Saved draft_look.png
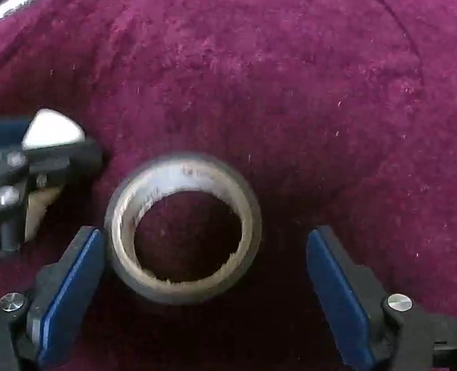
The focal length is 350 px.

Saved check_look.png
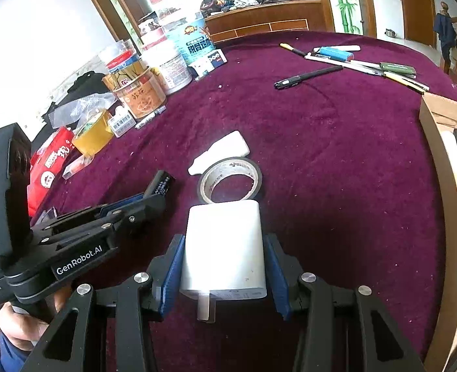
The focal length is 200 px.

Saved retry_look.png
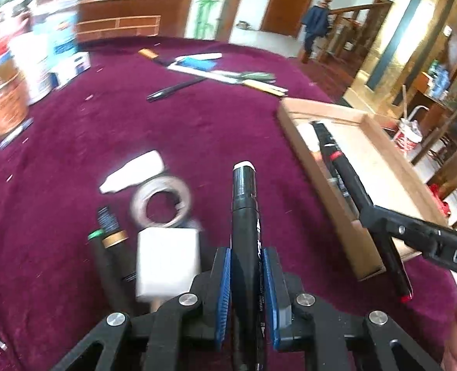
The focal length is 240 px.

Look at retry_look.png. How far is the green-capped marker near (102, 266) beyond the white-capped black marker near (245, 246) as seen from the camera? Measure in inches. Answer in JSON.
{"value_in": 2.1}
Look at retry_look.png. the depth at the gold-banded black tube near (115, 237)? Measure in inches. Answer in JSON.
{"value_in": 7.3}
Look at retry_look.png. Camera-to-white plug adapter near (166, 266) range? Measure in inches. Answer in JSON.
{"value_in": 6.8}
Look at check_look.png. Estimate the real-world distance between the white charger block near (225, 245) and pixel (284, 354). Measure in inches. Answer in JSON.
{"value_in": 3.5}
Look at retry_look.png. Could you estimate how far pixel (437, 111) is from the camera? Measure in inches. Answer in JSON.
{"value_in": 72.1}
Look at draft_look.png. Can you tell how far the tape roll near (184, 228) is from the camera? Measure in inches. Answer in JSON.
{"value_in": 5.4}
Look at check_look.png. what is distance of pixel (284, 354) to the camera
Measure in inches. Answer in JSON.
{"value_in": 3.6}
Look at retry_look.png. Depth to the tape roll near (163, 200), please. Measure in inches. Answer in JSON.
{"value_in": 9.4}
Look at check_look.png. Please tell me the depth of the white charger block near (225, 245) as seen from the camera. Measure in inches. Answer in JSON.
{"value_in": 4.1}
